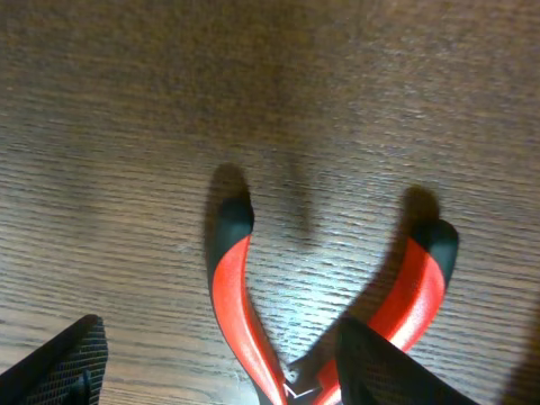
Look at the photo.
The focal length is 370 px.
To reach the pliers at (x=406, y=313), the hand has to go right.
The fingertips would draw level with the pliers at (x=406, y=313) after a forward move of 1 cm.
